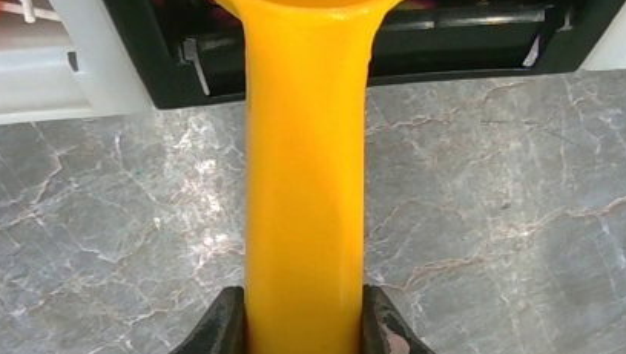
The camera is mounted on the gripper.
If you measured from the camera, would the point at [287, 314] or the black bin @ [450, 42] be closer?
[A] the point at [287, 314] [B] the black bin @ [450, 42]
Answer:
[A]
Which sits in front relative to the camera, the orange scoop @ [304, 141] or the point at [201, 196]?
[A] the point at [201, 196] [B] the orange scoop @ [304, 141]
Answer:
[B]
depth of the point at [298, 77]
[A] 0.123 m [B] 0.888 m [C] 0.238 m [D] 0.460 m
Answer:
[A]
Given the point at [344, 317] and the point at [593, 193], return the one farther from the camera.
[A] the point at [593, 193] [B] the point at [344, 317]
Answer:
[A]
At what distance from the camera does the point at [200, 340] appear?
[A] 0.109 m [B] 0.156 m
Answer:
[A]
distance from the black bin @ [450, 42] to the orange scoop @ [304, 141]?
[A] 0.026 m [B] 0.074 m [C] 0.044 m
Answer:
[B]
